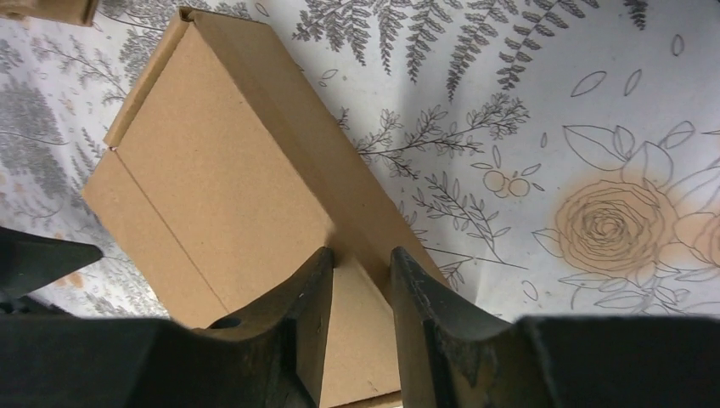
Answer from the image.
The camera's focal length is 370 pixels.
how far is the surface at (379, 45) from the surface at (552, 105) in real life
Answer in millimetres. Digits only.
76
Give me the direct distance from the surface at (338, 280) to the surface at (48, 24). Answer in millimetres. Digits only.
286
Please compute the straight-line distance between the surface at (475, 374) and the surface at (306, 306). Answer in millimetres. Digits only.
51
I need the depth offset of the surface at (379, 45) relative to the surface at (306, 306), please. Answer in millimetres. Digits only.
74
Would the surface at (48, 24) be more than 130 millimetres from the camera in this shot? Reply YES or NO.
YES.
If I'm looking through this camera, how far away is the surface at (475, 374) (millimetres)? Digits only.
44
